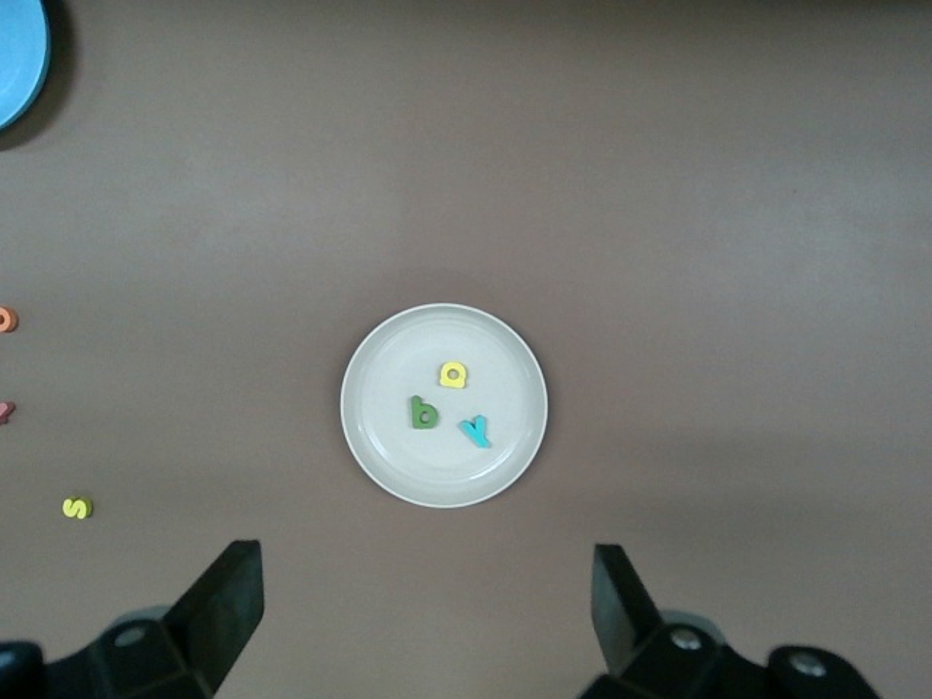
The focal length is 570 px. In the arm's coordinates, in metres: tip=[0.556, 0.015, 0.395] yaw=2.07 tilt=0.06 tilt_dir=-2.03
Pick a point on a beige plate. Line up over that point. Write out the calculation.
Beige plate: pixel (382, 366)
Where the gripper would land: (468, 385)
Offset right in the picture ≈ -0.084 m
Offset up in the picture ≈ 0.020 m
Picture right, in the arm's axes = (cos(yaw), sin(yaw)) = (cos(2.07), sin(2.07)) = (-0.479, 0.878)
Picture up, in the arm's axes = (-sin(yaw), cos(yaw)) = (-0.878, -0.479)
Move = offset right * picture right + offset up * picture up = -0.084 * (-0.479, 0.878) + 0.020 * (-0.878, -0.479) = (0.023, -0.083) m
New position = tip + move = (0.556, 0.015) + (0.023, -0.083) = (0.579, -0.068) m
Distance to move = sqrt(0.023^2 + (-0.083)^2) = 0.086 m
Lined up before moving (within 0.02 m)? 0.086 >= 0.02, so no
